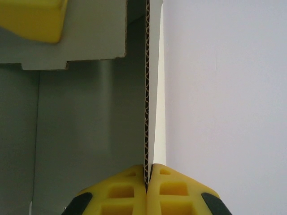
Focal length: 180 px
Does pixel (132, 196) fall at a range of less than 0.17 m from the camera?
A: Yes
B: No
Answer: A
pixel (157, 178) further than 0.14 m from cam
A: No
B: Yes
Answer: A
For this image, determine the depth of pixel (263, 8).
A: 0.18 m
B: 0.36 m
Answer: B
In the actual world, pixel (266, 38) is how far from pixel (198, 124)?
A: 0.25 m
B: 0.84 m
C: 0.45 m
Answer: A
I'd like the distance from the camera to pixel (266, 38).
A: 0.78 m
B: 0.37 m
C: 1.64 m
Answer: B
Tell me the distance from the camera to pixel (198, 124).
A: 0.12 m
B: 0.93 m
C: 0.46 m
D: 0.23 m
Answer: C
